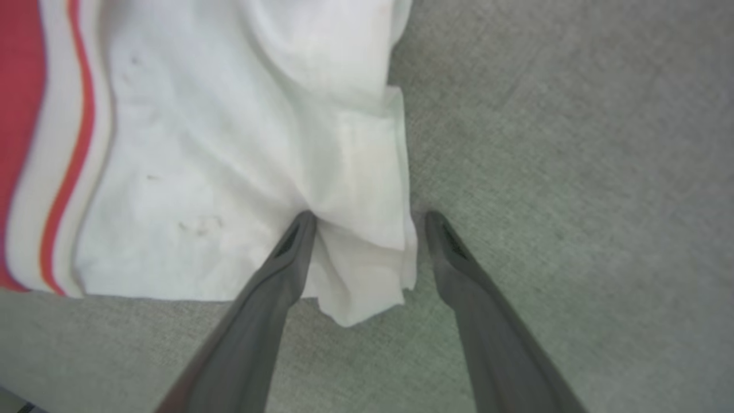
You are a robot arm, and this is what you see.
Distance of the point at column 453, row 283 relative to the point at column 478, row 330 (cm)?
=> Looks like 1.6 cm.
Could you check which is nearer to the camera, the point at column 453, row 283 or the point at column 536, row 362?
=> The point at column 536, row 362.
I'm wondering how far the point at column 536, row 362 is from the point at column 491, row 347. I need it in cm.
=> Around 0.9 cm.
Where along the depth axis is the point at column 491, row 347, counting from the camera (cm)?
=> Roughly 6.1 cm.
The point at column 490, row 363 — depth (cm)?
=> Depth: 5.9 cm.
